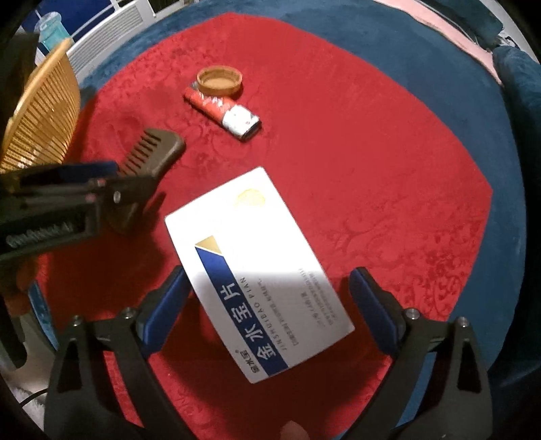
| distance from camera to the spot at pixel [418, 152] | 15.6 cm. |
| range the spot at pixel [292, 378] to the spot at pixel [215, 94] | 24.2 cm. |
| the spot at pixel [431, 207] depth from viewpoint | 14.4 cm. |
